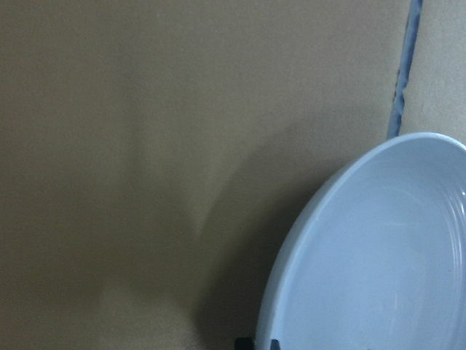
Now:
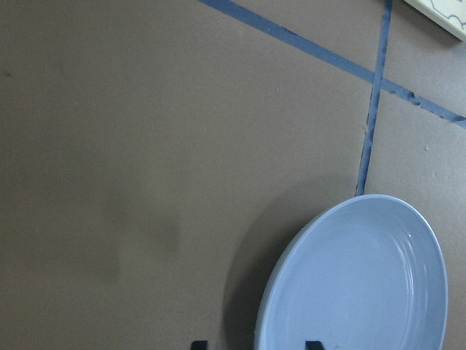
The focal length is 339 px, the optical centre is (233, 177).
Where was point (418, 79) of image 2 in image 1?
out of view
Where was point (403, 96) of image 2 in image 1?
out of view
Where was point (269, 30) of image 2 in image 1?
out of view
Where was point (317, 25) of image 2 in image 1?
out of view
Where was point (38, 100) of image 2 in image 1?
out of view
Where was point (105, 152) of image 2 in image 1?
out of view
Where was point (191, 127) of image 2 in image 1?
out of view
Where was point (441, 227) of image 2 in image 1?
out of view
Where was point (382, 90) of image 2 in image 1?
out of view
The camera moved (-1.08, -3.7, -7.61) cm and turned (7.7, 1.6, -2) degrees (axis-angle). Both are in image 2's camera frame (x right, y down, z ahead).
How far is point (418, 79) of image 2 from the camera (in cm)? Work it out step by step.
Same point in image 1: out of view, so can't triangulate
Estimated depth ≈ 31.3 cm
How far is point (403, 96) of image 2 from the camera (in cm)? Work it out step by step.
Same point in image 1: out of view, so can't triangulate
Estimated depth ≈ 30.5 cm
